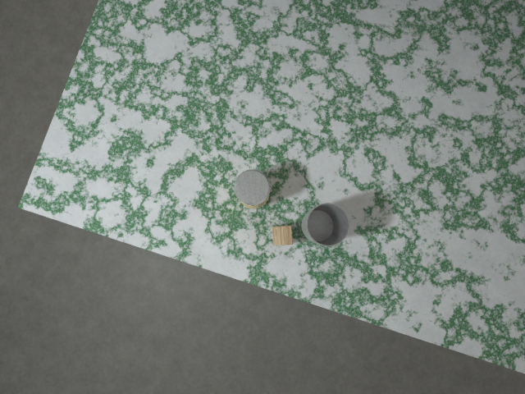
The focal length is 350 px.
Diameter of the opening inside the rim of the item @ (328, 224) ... 8.0 cm
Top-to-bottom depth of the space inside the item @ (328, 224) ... 12.7 cm
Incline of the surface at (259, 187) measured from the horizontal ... 0°
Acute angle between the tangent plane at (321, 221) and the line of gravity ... 90°
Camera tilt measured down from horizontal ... 84°
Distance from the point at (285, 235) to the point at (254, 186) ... 13.7 cm
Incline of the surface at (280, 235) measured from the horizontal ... 0°
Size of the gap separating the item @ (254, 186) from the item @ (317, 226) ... 8.7 cm
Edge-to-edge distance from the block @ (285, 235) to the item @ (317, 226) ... 2.3 cm
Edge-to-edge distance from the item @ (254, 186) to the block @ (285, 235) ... 5.2 cm
